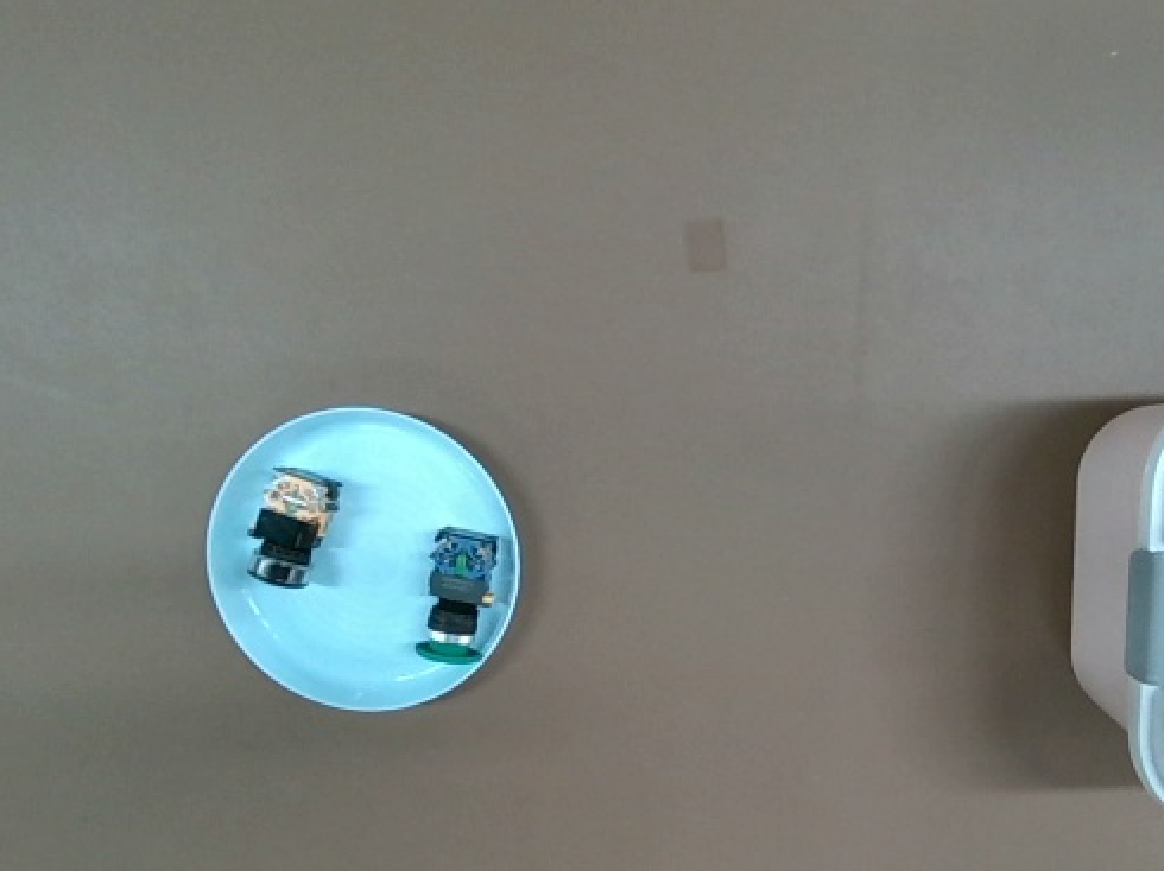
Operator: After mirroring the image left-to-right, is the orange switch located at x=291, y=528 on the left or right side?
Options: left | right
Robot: right
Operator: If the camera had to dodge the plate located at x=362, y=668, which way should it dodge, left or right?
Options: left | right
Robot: right
